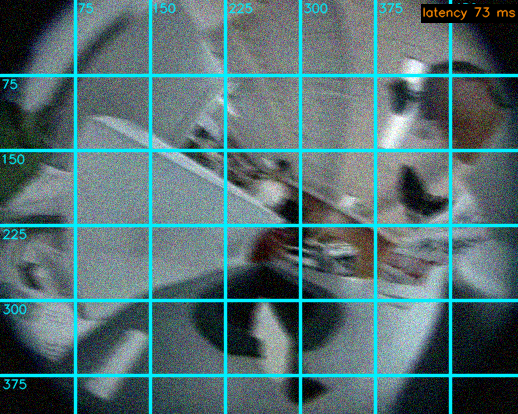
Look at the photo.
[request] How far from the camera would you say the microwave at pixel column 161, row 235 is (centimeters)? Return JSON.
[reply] {"value_cm": 11}
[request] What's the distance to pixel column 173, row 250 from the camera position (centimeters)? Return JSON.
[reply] {"value_cm": 12}
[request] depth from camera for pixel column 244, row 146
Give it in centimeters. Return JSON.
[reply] {"value_cm": 419}
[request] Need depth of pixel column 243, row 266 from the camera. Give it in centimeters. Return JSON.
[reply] {"value_cm": 10}
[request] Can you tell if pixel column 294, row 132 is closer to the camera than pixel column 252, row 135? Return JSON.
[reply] {"value": true}
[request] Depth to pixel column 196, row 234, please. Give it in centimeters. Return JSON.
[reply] {"value_cm": 14}
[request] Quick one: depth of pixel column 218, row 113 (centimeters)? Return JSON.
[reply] {"value_cm": 312}
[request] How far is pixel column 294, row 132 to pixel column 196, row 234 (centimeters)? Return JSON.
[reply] {"value_cm": 336}
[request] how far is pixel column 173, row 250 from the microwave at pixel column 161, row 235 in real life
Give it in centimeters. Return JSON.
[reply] {"value_cm": 3}
